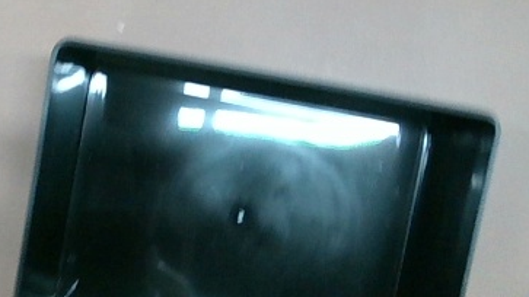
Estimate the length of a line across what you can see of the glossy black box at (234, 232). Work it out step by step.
Actual size ≈ 33.2 cm
Edge pixels: (33, 196), (466, 274)
Size in pixels = √((466 - 33)² + (274 - 196)²) = 440 px
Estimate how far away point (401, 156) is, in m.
0.50
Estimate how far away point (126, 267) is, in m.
0.51
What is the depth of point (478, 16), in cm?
48.9
